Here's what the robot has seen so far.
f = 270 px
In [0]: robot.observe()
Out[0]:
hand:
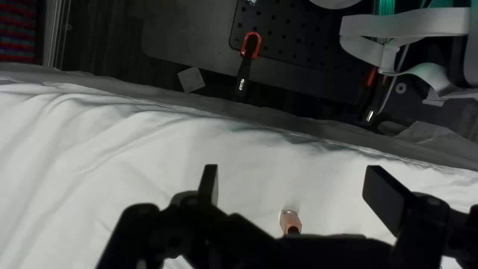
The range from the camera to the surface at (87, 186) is 46.0cm.
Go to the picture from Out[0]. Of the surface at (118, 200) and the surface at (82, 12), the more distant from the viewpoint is the surface at (82, 12).
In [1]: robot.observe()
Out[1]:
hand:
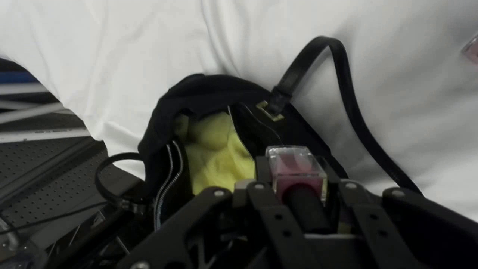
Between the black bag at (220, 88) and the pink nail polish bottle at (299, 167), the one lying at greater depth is the black bag.
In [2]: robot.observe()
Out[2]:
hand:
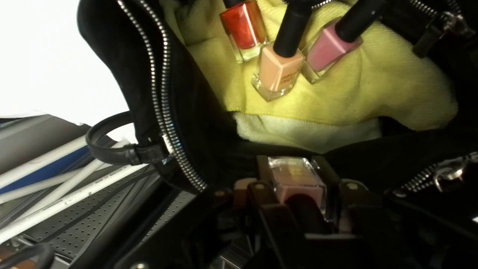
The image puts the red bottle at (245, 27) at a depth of 22.0cm.
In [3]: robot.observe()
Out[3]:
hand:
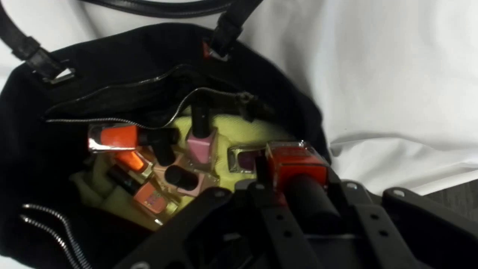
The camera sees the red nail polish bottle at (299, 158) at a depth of 14.4cm.
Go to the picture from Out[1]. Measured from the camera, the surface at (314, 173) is 13.7cm away.
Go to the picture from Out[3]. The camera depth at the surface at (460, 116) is 31.3cm.
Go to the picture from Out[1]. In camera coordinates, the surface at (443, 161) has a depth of 31.6cm.
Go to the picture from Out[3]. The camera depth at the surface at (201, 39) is 20.6cm.
